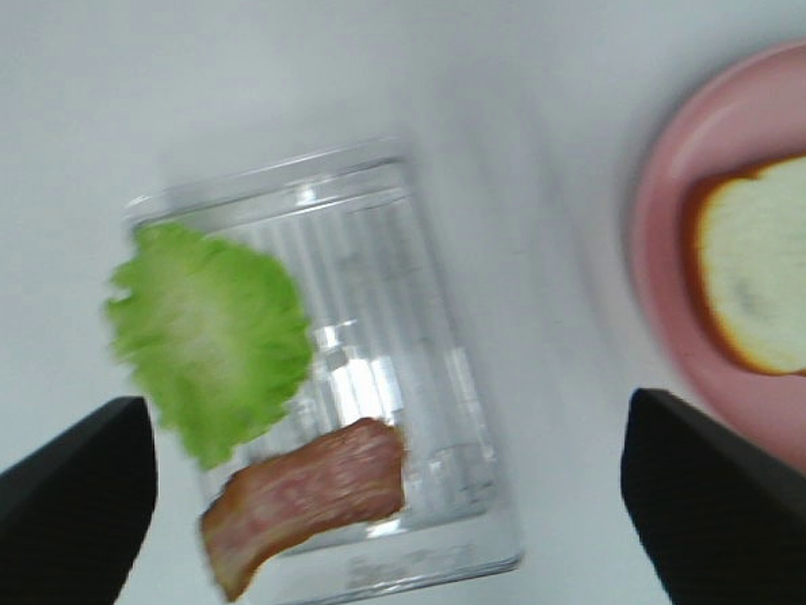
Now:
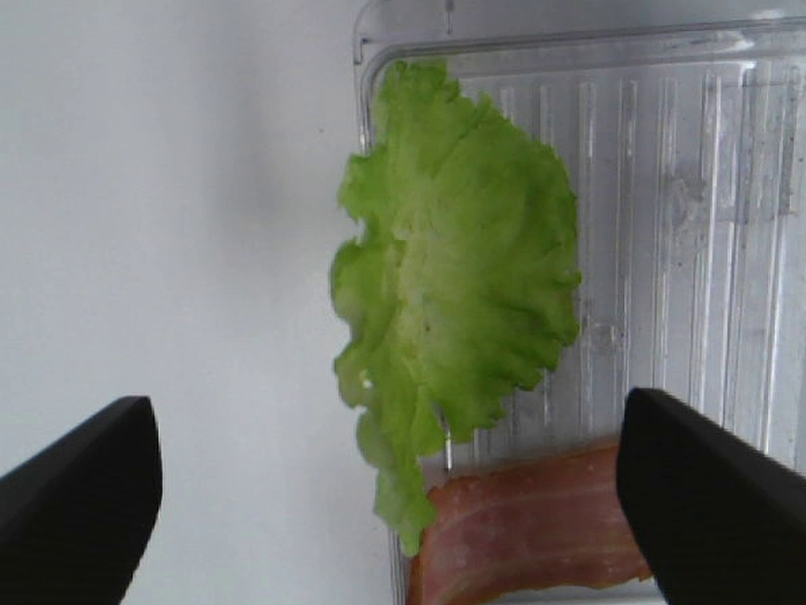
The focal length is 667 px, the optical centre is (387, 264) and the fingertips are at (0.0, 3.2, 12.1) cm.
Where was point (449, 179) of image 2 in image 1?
[208, 279]
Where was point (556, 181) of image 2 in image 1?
[279, 272]
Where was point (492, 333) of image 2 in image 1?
[261, 362]
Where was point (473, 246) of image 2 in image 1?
[237, 313]
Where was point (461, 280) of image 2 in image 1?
[235, 334]
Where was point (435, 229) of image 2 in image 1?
[207, 306]
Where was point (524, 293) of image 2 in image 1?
[275, 337]
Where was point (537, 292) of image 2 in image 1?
[282, 335]
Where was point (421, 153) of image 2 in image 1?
[184, 267]
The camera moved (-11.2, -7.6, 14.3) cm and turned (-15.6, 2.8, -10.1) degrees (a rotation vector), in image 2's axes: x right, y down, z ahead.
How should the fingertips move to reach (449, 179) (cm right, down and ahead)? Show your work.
Match in image 1: (208, 279)
Lens distortion: small
Corrected for the turn = (208, 279) rotated by (15.6, -2.8, 10.1) degrees = (182, 57)
Shift in x = 182 - 449 = -267 px
Pixels from centre = 182 - 387 = -205 px
Depth = (focal length · move right - pixels from centre · move ahead) / shift = (667 · (-11.2) - (-205) · 14.3) / (-267) = (-7470.4 - (-2931.5)) / (-267) = -4538.9 / (-267) = 17.0 cm
Right of the camera = (x - centre x) · depth / focal length = (449 - 387) · 17.0 / 667 = 1.6 cm
Down from the camera = (y - centre y) · depth / focal length = (179 - 264) · 17.0 / 667 = -2.2 cm
From the fingertips = (right, down, depth) - fingertips = (1.6, -2.2, 17.0) - (0.0, 3.2, 12.1) = (1.6, -5.4, 4.9) cm
Between the fingers? no
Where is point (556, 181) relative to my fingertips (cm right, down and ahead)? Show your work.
Match in image 1: (279, 272)
Lens distortion: small
Corrected for the turn = (279, 272) rotated by (15.6, -2.8, 10.1) degrees = (257, 63)
Shift in x = 257 - 556 = -299 px
Pixels from centre = 257 - 387 = -130 px
Depth = (focal length · move right - pixels from centre · move ahead) / shift = (667 · (-11.2) - (-130) · 14.3) / (-299) = (-7470.4 - (-1859)) / (-299) = -5611.4 / (-299) = 18.8 cm
Right of the camera = (x - centre x) · depth / focal length = (556 - 387) · 18.8 / 667 = 4.8 cm
Down from the camera = (y - centre y) · depth / focal length = (181 - 264) · 18.8 / 667 = -2.3 cm
From the fingertips = (right, down, depth) - fingertips = (4.8, -2.3, 18.8) - (0.0, 3.2, 12.1) = (4.8, -5.5, 6.7) cm
Between the fingers? no
